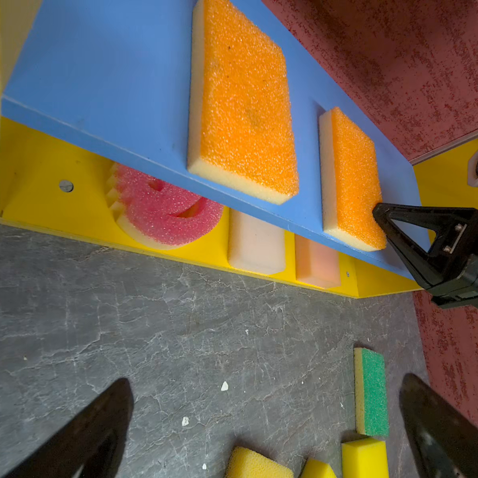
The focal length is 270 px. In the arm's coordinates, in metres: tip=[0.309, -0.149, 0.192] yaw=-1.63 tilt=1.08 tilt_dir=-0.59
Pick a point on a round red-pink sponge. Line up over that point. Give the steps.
Round red-pink sponge: at (163, 212)
Where the gripper would land: (107, 375)
Offset right in the image ≈ 0.006 m
Offset up in the image ≈ 0.121 m
Image right, in the arm's axes = (cos(yaw), sin(yaw)) = (cos(-1.63), sin(-1.63)) = (-0.059, -0.998)
Image up, in the arm's axes = (-sin(yaw), cos(yaw)) = (0.998, -0.059)
Move = offset right * image right + offset up * image up = 0.006 * (-0.059, -0.998) + 0.121 * (0.998, -0.059) = (0.120, -0.013) m
New position = tip + move = (0.309, -0.149) + (0.120, -0.013) = (0.429, -0.162) m
Length of the move = sqrt(0.120^2 + (-0.013)^2) = 0.121 m
Lined up to begin with (within 0.02 m)? 0.121 >= 0.02, so no
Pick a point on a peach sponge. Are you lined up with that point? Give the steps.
Peach sponge: at (316, 264)
Where the gripper would land: (107, 375)
Offset right in the image ≈ 0.230 m
Offset up in the image ≈ 0.126 m
Image right, in the arm's axes = (cos(yaw), sin(yaw)) = (cos(-1.63), sin(-1.63)) = (-0.059, -0.998)
Image up, in the arm's axes = (-sin(yaw), cos(yaw)) = (0.998, -0.059)
Move = offset right * image right + offset up * image up = 0.230 * (-0.059, -0.998) + 0.126 * (0.998, -0.059) = (0.112, -0.237) m
New position = tip + move = (0.309, -0.149) + (0.112, -0.237) = (0.421, -0.386) m
Length of the move = sqrt(0.112^2 + (-0.237)^2) = 0.262 m
Lined up (within 0.02 m)? 0.262 >= 0.02, so no
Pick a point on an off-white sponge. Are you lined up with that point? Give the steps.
Off-white sponge: at (255, 248)
Where the gripper would land: (107, 375)
Offset right in the image ≈ 0.119 m
Offset up in the image ≈ 0.120 m
Image right, in the arm's axes = (cos(yaw), sin(yaw)) = (cos(-1.63), sin(-1.63)) = (-0.059, -0.998)
Image up, in the arm's axes = (-sin(yaw), cos(yaw)) = (0.998, -0.059)
Move = offset right * image right + offset up * image up = 0.119 * (-0.059, -0.998) + 0.120 * (0.998, -0.059) = (0.113, -0.126) m
New position = tip + move = (0.309, -0.149) + (0.113, -0.126) = (0.422, -0.275) m
Length of the move = sqrt(0.113^2 + (-0.126)^2) = 0.169 m
Lined up (within 0.02 m)? 0.169 >= 0.02, so no
